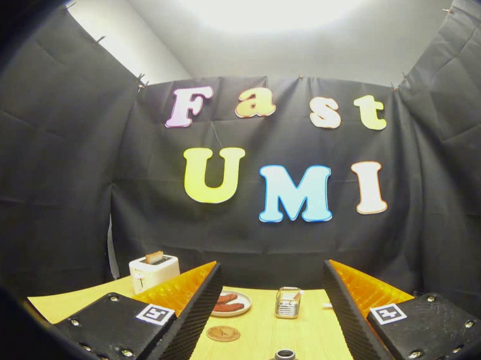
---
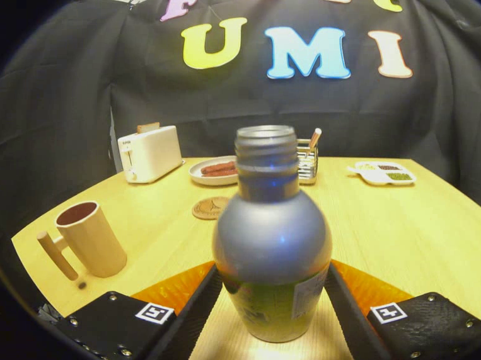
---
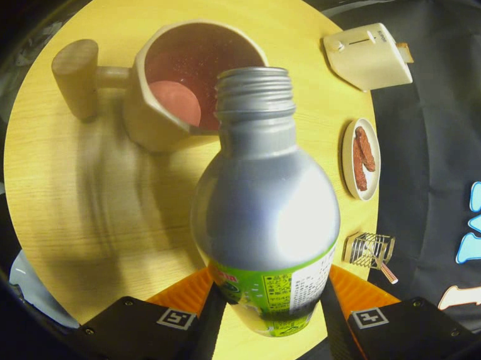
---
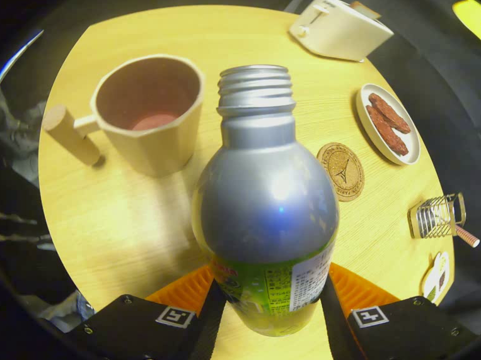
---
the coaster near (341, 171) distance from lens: 29 cm.
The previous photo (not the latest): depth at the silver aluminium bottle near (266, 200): 7 cm.
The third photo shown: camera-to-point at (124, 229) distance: 19 cm.
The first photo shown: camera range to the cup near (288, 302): 50 cm.
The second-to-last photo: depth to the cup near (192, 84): 20 cm.
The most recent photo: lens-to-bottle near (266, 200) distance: 7 cm.
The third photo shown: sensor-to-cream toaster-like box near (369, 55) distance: 28 cm.
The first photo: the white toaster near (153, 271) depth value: 60 cm.
